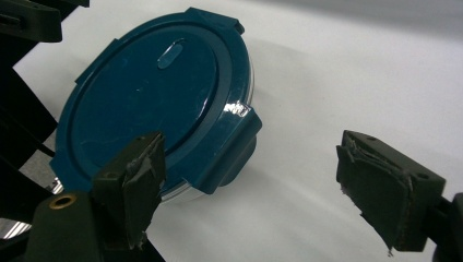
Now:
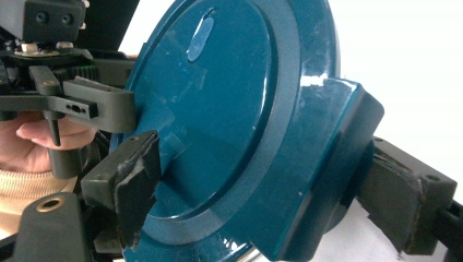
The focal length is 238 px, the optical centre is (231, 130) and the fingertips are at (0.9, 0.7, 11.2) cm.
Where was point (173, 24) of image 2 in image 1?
[146, 36]
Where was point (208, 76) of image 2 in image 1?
[171, 83]
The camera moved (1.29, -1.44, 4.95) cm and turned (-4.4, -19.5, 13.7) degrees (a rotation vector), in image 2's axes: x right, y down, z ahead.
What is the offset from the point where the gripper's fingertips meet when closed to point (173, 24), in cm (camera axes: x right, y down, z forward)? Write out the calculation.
Match in image 1: (146, 36)
Lens distortion: small
Without the rotation = (146, 36) rotated by (4.4, 19.5, -13.7) degrees = (208, 35)
Shift in x = 208 - 173 = 35 px
Pixels from centre = 208 - 231 = -23 px
Depth = (focal length · move right - pixels from centre · move ahead) / shift = (238 · 1.29 - (-23) · 4.95) / 35 = (307.02 - (-113.85)) / 35 = 420.87 / 35 = 12.0 cm
Right of the camera = (x - centre x) · depth / focal length = (173 - 231) · 12.0 / 238 = -2.9 cm
Down from the camera = (y - centre y) · depth / focal length = (24 - 130) · 12.0 / 238 = -5.3 cm
From the fingertips = (right, down, depth) - fingertips = (-2.9, -5.3, 12.0) - (0.9, 0.7, 11.2) = (-3.8, -6.0, 0.8) cm
Between the fingers? no
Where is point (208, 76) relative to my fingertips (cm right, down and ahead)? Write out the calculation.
Match in image 1: (171, 83)
Lens distortion: small
Without the rotation = (171, 83) rotated by (4.4, 19.5, -13.7) degrees = (241, 71)
Shift in x = 241 - 208 = 33 px
Pixels from centre = 241 - 231 = 10 px
Depth = (focal length · move right - pixels from centre · move ahead) / shift = (238 · 1.29 - 10 · 4.95) / 33 = (307.02 - 49.5) / 33 = 257.52 / 33 = 7.8 cm
Right of the camera = (x - centre x) · depth / focal length = (208 - 231) · 7.8 / 238 = -0.8 cm
Down from the camera = (y - centre y) · depth / focal length = (76 - 130) · 7.8 / 238 = -1.8 cm
From the fingertips = (right, down, depth) - fingertips = (-0.8, -1.8, 7.8) - (0.9, 0.7, 11.2) = (-1.7, -2.5, -3.4) cm
Between the fingers? no
